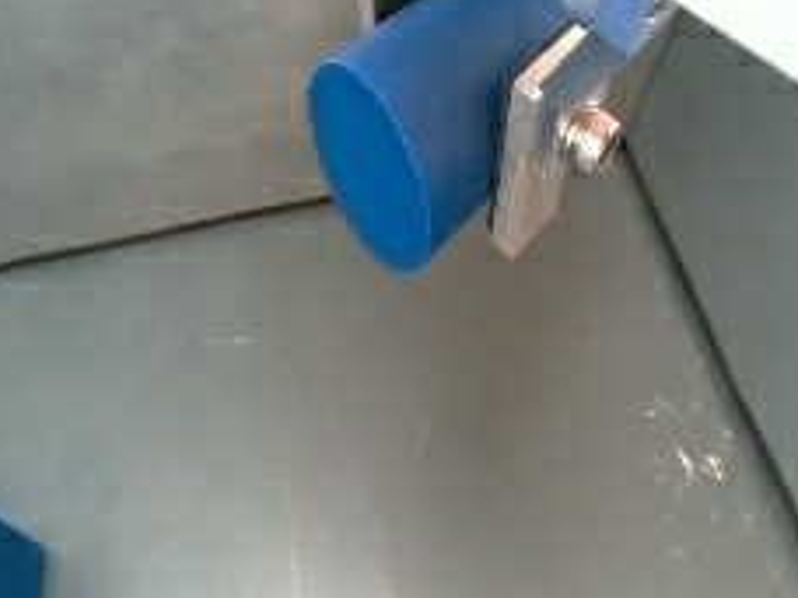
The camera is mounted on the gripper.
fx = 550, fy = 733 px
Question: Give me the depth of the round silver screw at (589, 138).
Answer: Around 111 millimeters.

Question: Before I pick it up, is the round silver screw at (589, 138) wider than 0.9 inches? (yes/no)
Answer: No.

